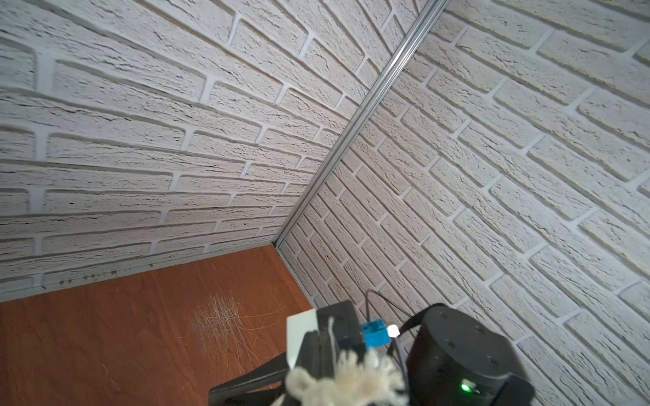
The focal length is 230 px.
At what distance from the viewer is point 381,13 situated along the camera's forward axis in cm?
49.8

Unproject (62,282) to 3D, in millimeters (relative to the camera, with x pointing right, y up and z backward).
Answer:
(-513, -135, -452)

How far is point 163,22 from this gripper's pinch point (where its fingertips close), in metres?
0.400

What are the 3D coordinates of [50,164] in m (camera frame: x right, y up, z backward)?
(-0.381, 0.061, -0.321)

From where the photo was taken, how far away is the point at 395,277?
2.100 feet

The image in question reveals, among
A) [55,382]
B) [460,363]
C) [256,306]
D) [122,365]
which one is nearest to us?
[460,363]

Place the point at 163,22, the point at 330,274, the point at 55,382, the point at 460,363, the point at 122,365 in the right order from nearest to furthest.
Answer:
the point at 460,363 → the point at 163,22 → the point at 55,382 → the point at 122,365 → the point at 330,274

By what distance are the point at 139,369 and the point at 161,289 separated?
158 mm

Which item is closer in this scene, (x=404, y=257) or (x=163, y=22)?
(x=163, y=22)

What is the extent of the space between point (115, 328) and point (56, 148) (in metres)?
0.320

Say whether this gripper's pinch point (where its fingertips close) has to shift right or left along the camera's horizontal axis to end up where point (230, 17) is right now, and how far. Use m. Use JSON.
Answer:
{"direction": "left", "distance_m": 0.132}

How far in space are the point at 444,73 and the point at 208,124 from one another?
558 millimetres

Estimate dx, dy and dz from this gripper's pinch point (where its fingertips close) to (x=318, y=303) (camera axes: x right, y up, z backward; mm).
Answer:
(-7, -265, -718)

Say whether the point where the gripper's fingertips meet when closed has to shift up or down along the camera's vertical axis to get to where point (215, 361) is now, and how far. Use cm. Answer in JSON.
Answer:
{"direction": "down", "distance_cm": 25.7}

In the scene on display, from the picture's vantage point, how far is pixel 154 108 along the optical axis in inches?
14.03

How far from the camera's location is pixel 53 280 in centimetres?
43.8

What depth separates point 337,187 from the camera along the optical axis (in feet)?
2.467

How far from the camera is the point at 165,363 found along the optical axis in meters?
0.442

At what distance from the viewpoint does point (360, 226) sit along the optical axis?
2.311ft

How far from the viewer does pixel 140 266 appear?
55.6cm

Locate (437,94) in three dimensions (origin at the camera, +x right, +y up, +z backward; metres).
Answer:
(0.295, 0.269, -0.569)

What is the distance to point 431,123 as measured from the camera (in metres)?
0.580

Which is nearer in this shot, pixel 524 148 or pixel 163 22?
pixel 163 22

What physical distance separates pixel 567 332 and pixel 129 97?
0.853m

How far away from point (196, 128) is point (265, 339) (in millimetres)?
495

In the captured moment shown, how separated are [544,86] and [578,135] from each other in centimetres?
11.1

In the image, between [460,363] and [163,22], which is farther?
[163,22]
